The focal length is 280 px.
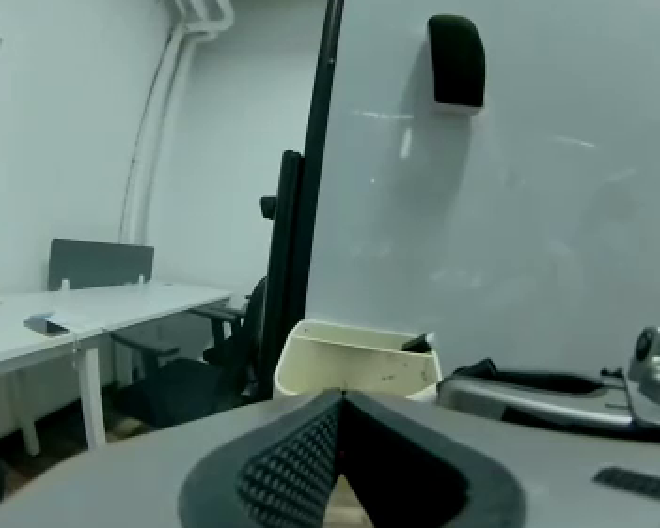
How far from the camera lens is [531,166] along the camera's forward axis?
25.4 cm

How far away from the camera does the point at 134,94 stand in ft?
5.035

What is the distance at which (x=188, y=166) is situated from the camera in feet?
6.316

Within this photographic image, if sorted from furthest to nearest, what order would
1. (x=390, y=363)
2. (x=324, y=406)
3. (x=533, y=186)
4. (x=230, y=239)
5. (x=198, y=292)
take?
1. (x=230, y=239)
2. (x=198, y=292)
3. (x=533, y=186)
4. (x=390, y=363)
5. (x=324, y=406)

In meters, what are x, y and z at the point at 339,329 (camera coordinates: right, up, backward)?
(0.009, -0.064, -0.271)

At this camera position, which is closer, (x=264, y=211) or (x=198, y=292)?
(x=264, y=211)

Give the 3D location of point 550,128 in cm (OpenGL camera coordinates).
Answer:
(24.7, 15.1, -25.1)

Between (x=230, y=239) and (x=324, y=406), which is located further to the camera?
(x=230, y=239)

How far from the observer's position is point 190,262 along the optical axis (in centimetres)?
195.1

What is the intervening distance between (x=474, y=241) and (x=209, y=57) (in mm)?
2569

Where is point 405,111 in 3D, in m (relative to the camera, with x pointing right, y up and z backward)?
(0.078, 0.158, -0.266)

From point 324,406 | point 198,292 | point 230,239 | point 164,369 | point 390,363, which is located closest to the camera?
point 324,406

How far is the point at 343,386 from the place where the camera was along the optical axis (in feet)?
0.733

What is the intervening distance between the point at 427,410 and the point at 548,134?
1.078 ft

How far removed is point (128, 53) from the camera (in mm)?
1357

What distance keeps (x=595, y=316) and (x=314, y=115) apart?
0.387 meters

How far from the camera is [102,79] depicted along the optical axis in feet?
4.053

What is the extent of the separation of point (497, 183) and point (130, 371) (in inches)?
90.89

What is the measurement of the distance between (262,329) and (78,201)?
1.778 metres

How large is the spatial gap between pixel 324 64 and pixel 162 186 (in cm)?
211.9

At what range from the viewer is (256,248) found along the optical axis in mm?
1904

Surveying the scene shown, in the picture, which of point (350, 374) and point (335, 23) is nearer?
point (350, 374)

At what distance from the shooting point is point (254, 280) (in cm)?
191.5
